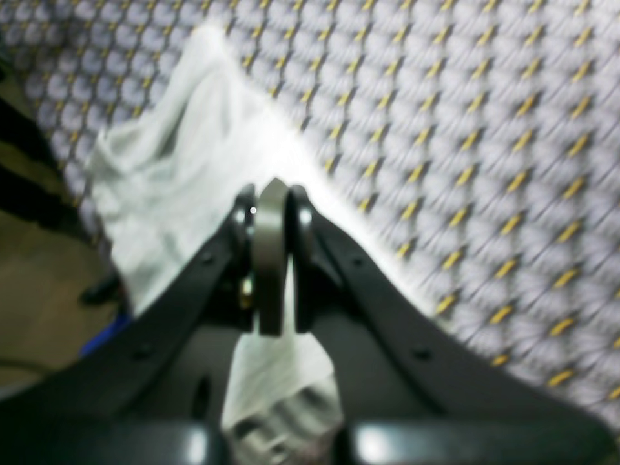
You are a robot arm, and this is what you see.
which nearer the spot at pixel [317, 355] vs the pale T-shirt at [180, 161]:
the spot at pixel [317, 355]
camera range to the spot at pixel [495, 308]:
8.1 in
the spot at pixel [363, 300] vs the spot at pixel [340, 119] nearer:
the spot at pixel [363, 300]
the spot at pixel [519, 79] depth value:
9.1 in
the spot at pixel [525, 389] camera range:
2.1 in
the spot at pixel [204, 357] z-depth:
2.8 in
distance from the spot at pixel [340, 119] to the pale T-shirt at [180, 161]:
4.6 in
